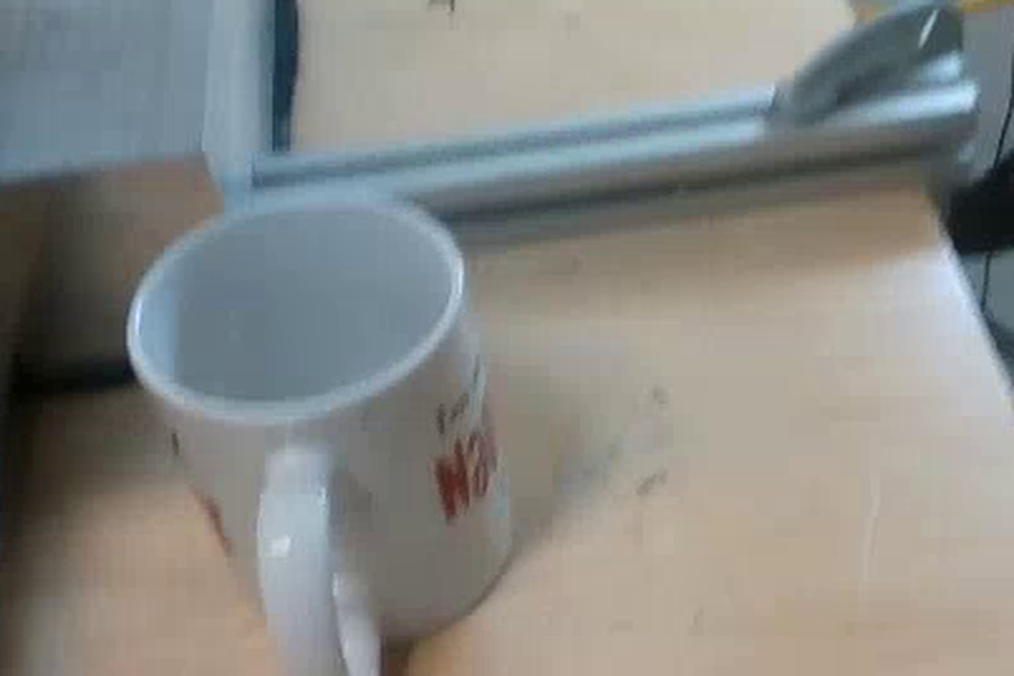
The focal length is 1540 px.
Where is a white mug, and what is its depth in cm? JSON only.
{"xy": [303, 341], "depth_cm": 41.6}
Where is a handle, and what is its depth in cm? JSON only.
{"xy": [321, 621], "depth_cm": 34.0}
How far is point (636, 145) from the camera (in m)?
0.50
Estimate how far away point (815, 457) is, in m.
0.44
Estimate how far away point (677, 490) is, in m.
0.44
